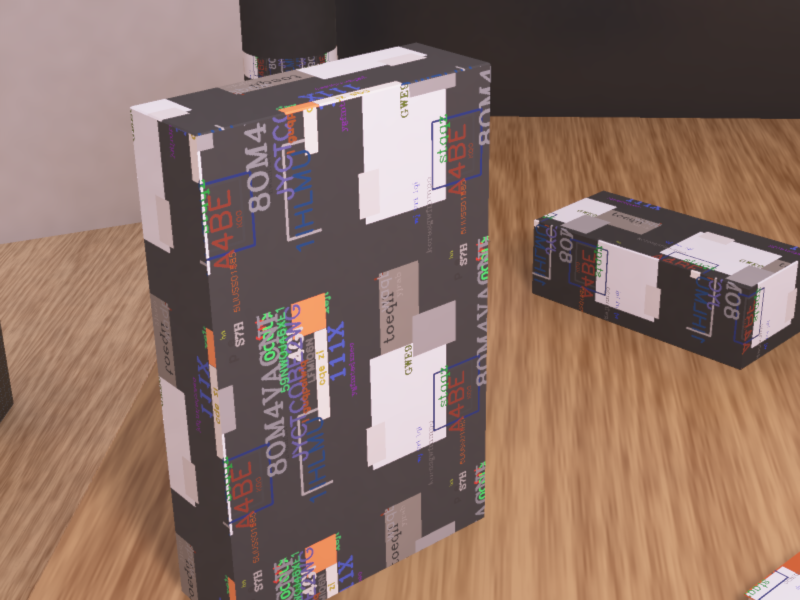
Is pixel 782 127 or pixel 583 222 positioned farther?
pixel 782 127

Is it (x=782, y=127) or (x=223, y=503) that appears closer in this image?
(x=223, y=503)

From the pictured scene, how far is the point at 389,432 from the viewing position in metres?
0.717

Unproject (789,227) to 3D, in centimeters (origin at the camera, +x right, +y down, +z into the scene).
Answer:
(35.9, -6.7, 120.9)

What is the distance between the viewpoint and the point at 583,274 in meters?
1.039

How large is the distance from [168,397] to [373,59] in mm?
205

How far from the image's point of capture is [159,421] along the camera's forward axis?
0.908 metres

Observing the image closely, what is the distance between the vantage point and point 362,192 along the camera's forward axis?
0.648m

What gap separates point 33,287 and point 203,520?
2.550 meters

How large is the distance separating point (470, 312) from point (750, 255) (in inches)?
13.54

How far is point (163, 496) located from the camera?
823 millimetres

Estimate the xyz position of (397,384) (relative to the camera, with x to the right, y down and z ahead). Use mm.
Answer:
(-1, 46, 708)

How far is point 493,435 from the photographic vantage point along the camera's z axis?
88.3cm

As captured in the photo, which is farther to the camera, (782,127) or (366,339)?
(782,127)

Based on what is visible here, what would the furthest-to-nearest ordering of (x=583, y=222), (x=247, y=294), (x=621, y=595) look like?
(x=583, y=222)
(x=621, y=595)
(x=247, y=294)

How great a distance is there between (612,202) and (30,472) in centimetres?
158.8

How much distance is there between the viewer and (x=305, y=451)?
68.0 cm

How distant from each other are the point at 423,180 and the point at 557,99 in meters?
0.879

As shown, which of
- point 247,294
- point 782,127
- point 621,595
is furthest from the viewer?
point 782,127

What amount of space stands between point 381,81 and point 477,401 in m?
0.206

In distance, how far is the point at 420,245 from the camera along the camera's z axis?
0.686 meters

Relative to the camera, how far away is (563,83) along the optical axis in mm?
1509

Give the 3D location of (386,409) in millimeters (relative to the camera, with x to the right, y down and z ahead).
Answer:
(-7, 59, 709)
